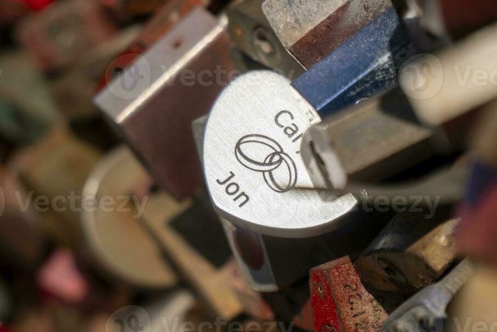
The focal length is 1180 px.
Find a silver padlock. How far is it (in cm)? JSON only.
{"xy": [265, 161], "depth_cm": 27.0}
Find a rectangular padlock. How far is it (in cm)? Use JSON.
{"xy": [171, 99], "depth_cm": 32.6}
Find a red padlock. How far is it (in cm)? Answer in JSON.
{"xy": [344, 319], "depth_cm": 27.3}
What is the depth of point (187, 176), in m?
0.332
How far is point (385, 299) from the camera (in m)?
0.276
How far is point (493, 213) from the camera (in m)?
0.220
